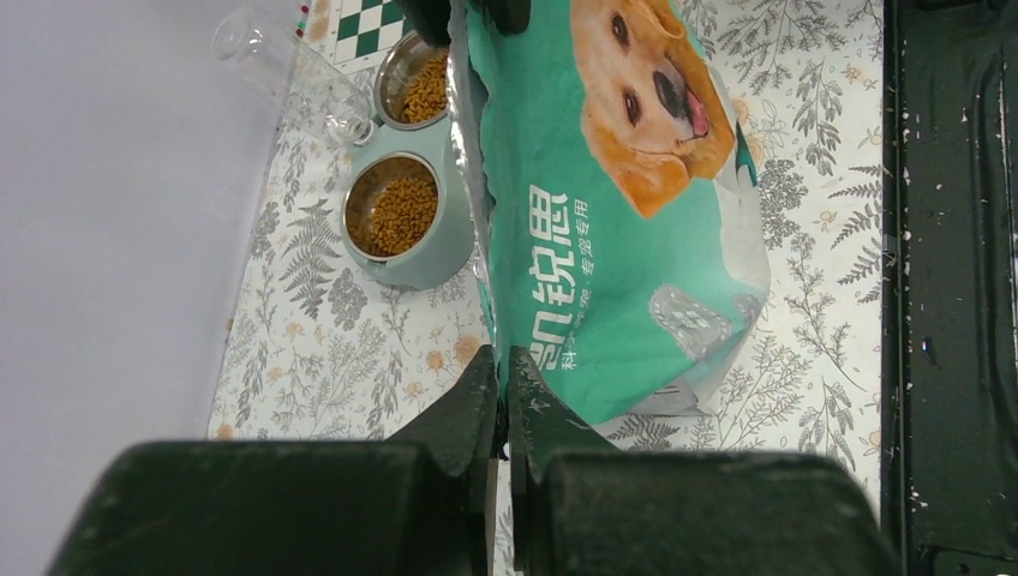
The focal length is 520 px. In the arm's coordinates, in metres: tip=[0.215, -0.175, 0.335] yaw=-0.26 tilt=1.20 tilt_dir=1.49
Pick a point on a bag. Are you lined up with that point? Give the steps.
Bag: at (627, 258)
Going straight down, the gripper lands at: (670, 416)
Error right in the picture ~ 0.025 m (as if seen from straight overhead; perspective puts the point's pixel left of the landing spot)
Error up in the picture ~ 0.046 m
Picture right, in the arm's axes = (cos(yaw), sin(yaw)) = (cos(-0.26), sin(-0.26)) = (0.966, -0.257)
Picture up, in the arm's axes = (-sin(yaw), cos(yaw)) = (0.257, 0.966)
Move = error right * picture right + error up * picture up = 0.025 * (0.966, -0.257) + 0.046 * (0.257, 0.966) = (0.036, 0.038) m
New position = tip + move = (0.215, -0.175) + (0.036, 0.038) = (0.251, -0.137) m
Length of the move = sqrt(0.036**2 + 0.038**2) = 0.052 m
Lined up (within 0.02 m)? 0.052 >= 0.02, so no
